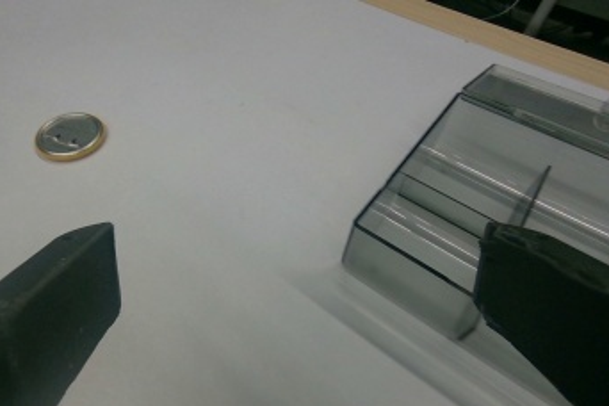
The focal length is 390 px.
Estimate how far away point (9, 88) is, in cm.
28.7
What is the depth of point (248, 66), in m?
0.312
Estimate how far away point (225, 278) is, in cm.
19.6
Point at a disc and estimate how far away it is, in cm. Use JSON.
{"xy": [68, 136], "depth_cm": 25.3}
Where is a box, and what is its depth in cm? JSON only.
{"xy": [506, 178], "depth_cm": 23.6}
